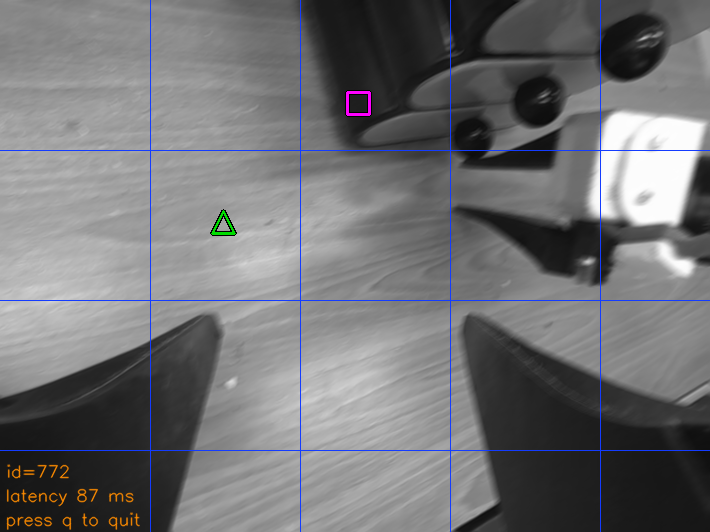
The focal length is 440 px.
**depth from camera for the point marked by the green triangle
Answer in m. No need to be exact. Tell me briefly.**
Estimated at 0.26 metres.

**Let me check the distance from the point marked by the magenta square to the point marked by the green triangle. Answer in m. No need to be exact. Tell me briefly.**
Around 0.11 metres, point to point.

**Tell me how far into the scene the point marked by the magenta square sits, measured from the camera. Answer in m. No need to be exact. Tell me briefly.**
Somewhere near 0.27 metres.

